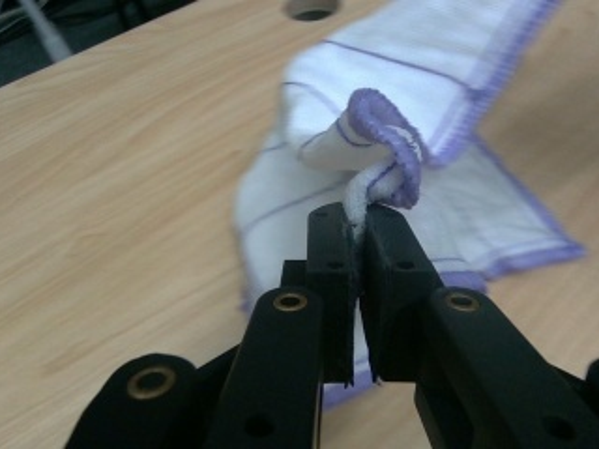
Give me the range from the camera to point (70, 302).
Roughly 20.7 cm from the viewpoint.

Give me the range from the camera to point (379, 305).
Roughly 8.2 cm from the viewpoint.

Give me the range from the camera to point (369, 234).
Roughly 10.0 cm from the viewpoint.

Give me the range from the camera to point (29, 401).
Roughly 18.2 cm from the viewpoint.

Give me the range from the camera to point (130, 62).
Roughly 32.2 cm from the viewpoint.

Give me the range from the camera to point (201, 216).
Roughly 22.9 cm from the viewpoint.

